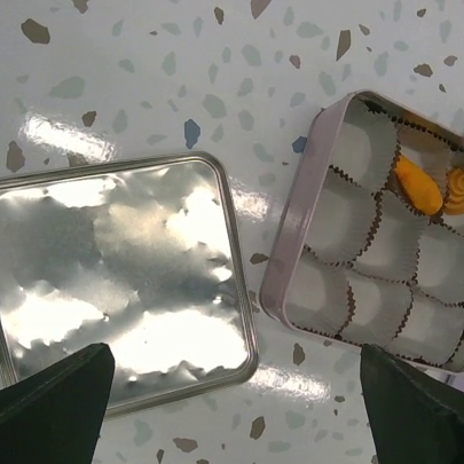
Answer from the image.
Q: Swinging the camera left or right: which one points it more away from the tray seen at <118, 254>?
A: right
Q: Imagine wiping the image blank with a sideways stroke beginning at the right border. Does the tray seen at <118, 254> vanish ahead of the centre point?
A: no
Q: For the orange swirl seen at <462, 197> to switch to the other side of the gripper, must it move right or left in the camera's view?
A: left
